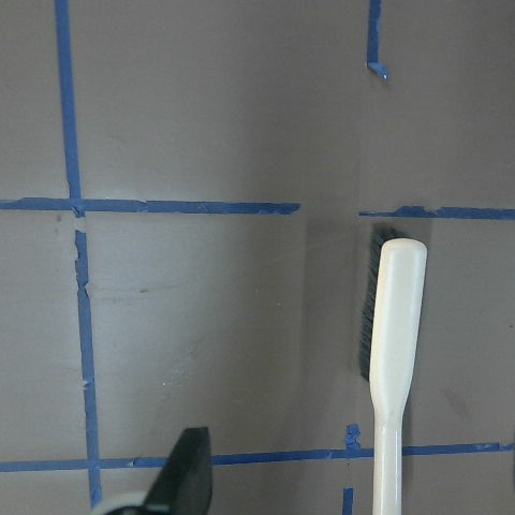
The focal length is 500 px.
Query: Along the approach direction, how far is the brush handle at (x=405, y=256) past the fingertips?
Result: Approx. 246mm.
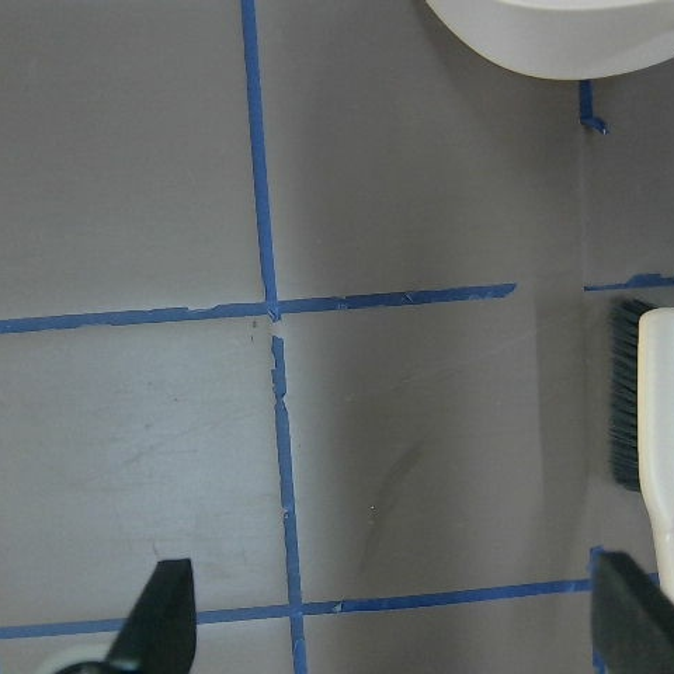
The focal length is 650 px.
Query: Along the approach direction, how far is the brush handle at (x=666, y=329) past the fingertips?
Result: Approx. 299mm.
